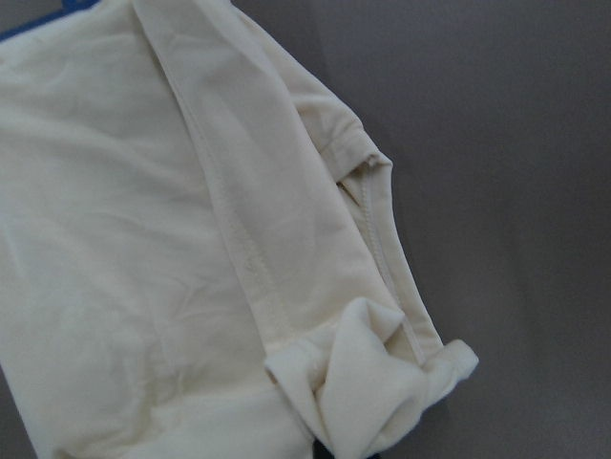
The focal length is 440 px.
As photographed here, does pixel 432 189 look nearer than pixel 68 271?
Yes

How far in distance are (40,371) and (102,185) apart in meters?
0.118

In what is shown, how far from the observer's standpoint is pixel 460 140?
23.7 centimetres

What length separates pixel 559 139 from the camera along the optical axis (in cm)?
22.9

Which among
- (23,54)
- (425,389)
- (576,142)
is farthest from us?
(23,54)

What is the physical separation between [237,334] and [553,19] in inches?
9.28

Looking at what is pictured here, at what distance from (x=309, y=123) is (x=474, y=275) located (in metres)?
0.122

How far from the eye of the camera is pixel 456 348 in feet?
0.752

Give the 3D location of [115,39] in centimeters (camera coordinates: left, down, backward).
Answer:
(11.0, -10.8, -25.4)

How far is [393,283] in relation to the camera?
240mm

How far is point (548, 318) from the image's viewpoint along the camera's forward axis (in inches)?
9.16

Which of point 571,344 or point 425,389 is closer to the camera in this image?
point 425,389

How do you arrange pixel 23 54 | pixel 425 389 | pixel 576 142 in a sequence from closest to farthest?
1. pixel 425 389
2. pixel 576 142
3. pixel 23 54

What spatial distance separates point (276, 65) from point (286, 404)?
174mm

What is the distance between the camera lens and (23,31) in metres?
0.285

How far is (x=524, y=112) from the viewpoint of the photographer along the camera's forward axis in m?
0.231

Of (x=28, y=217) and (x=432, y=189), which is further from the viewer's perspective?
(x=28, y=217)

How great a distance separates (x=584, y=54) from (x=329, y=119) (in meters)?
0.134

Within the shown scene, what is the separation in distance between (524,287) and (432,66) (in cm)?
12.8

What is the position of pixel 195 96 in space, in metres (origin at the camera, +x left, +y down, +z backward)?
(0.061, -0.073, -0.243)

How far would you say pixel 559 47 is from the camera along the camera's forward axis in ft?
0.744

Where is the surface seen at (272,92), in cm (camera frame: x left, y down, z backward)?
(1.8, -7.3, -23.7)

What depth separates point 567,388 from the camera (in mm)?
232
